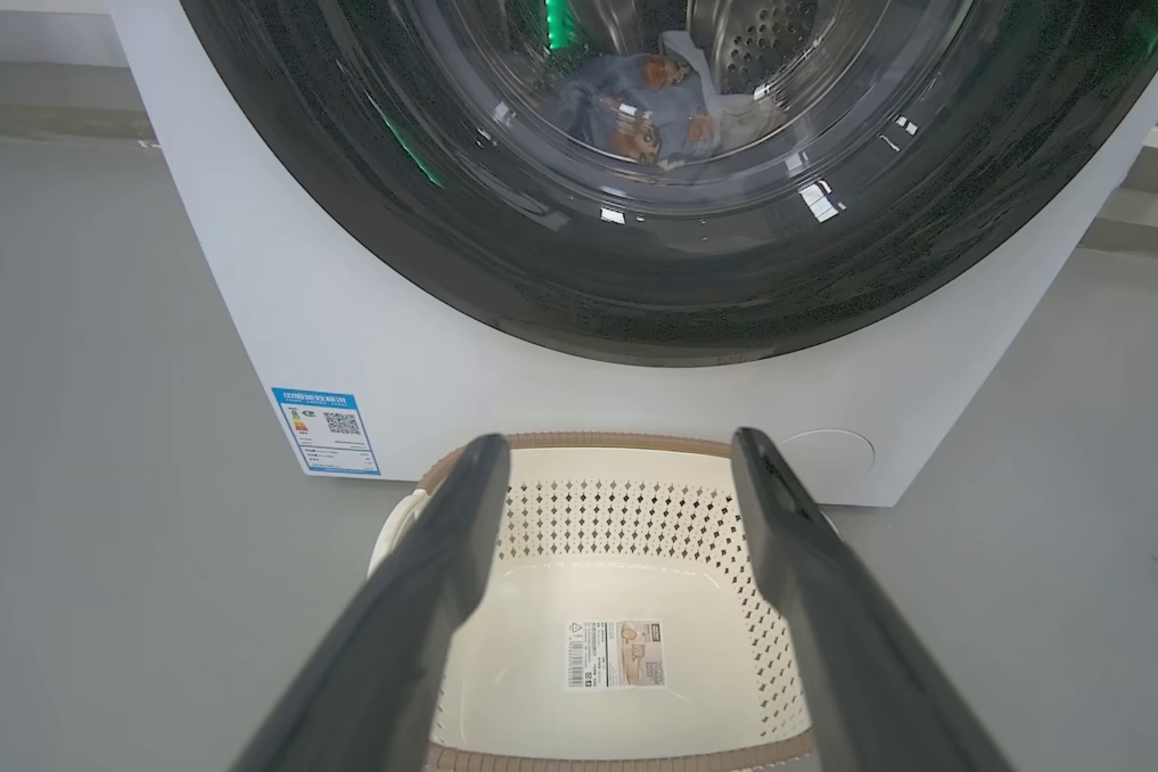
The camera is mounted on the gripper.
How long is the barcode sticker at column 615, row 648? 7.7 centimetres.
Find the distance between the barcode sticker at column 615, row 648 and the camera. Roughly 44.2 centimetres from the viewpoint.
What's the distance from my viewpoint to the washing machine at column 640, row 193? 35.4 centimetres from the camera.
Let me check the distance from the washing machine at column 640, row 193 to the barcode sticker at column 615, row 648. Approximately 35.0 centimetres.
